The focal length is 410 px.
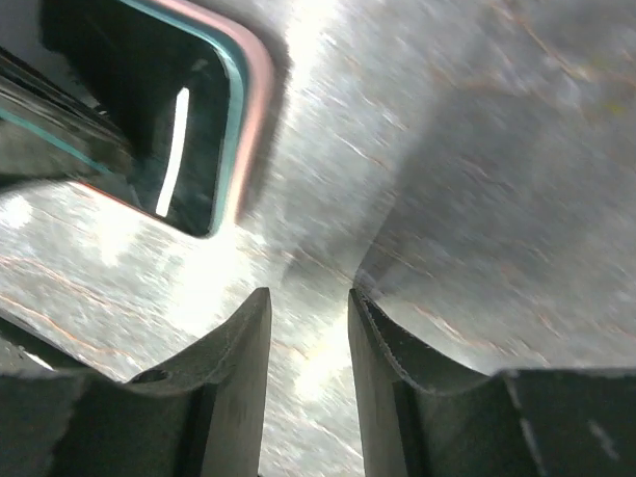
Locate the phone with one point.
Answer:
[183,105]

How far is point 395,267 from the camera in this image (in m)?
0.140

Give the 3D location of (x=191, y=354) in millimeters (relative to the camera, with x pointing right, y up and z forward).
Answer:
(-27, -25, 87)

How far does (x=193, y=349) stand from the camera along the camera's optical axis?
0.295ft

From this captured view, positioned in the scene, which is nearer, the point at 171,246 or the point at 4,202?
the point at 171,246

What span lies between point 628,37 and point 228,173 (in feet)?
0.345

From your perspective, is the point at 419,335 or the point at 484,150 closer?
the point at 484,150

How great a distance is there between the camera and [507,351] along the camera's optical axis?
0.142m

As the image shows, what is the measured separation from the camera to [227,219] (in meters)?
0.152

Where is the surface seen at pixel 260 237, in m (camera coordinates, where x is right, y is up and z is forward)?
(-0.021, 0.000, 0.152)

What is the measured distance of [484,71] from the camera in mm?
103

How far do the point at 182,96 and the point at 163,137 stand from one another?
1.7 cm

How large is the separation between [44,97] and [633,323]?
0.179 meters

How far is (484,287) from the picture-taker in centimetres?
13.3

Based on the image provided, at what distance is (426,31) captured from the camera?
0.103 meters

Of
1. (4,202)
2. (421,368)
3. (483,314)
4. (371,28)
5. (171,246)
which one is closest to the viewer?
(421,368)

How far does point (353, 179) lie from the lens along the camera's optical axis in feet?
0.422

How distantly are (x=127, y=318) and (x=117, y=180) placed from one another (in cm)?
9.2
